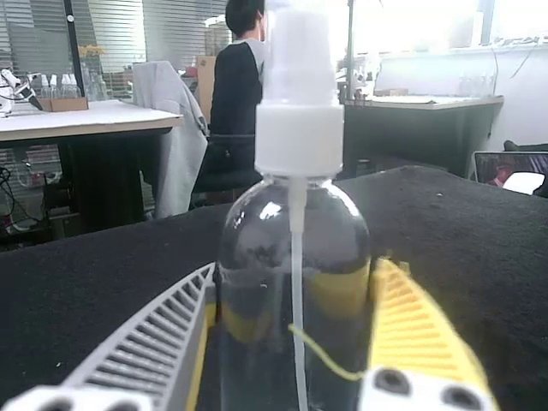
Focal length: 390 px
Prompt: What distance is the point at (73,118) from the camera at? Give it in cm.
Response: It's about 138.0 centimetres away.

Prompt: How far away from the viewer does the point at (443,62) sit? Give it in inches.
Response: It's 91.7 inches away.

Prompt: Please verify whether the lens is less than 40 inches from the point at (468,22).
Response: No

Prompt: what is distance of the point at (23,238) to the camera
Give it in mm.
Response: The depth is 1966 millimetres.

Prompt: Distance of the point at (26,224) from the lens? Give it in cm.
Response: That's 207.7 centimetres.

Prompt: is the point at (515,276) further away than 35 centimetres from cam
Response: No

